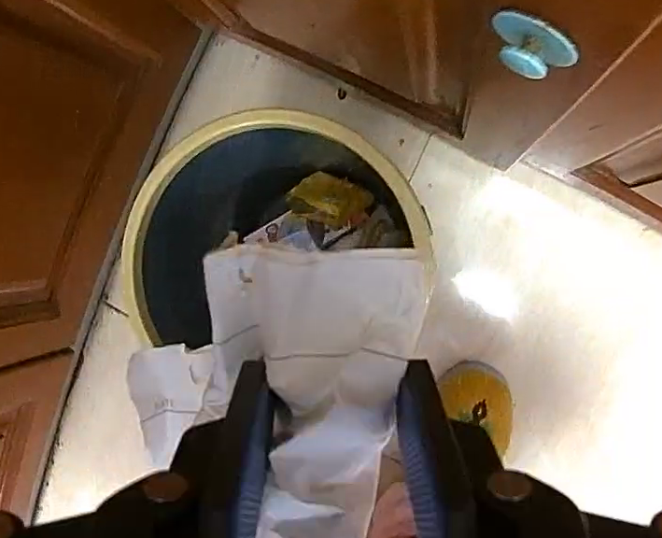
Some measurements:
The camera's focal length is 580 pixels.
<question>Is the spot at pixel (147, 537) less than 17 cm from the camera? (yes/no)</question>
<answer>yes</answer>
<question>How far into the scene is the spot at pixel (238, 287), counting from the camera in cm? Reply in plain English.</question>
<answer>Roughly 12.6 cm from the viewpoint.</answer>
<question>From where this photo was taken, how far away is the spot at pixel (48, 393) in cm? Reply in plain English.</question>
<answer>Depth: 61.2 cm.</answer>
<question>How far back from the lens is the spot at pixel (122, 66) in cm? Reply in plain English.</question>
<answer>Depth: 48.6 cm.</answer>
